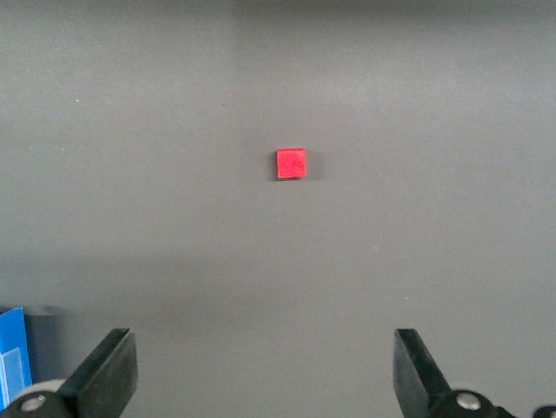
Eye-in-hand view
(1) Distance of the spot at pixel (476, 71) relative to the spot at pixel (205, 46)? In centimetres, please. Round it. Number only.
Solution: 36
(2) Give me the depth of the spot at pixel (90, 195). In centimetres, please. Round it. Number only.
Solution: 61
(3) Find the depth of the spot at pixel (476, 71). In centimetres, please. Round it. Number only.
Solution: 57
(4) how far away is the spot at pixel (229, 333) from the camera in this shot
In centimetres, please. Round it. Number only.
Solution: 64
(5) Estimate depth: the spot at pixel (64, 79). In centimetres, please. Round it. Number only.
Solution: 59
(6) How distant is the spot at pixel (64, 79) from the spot at pixel (90, 195)? In centimetres, please. Round it. Number only.
Solution: 16
(7) How far does the spot at pixel (358, 25) lie from the point of view of this shot? In centimetres, please. Round it. Number only.
Solution: 57
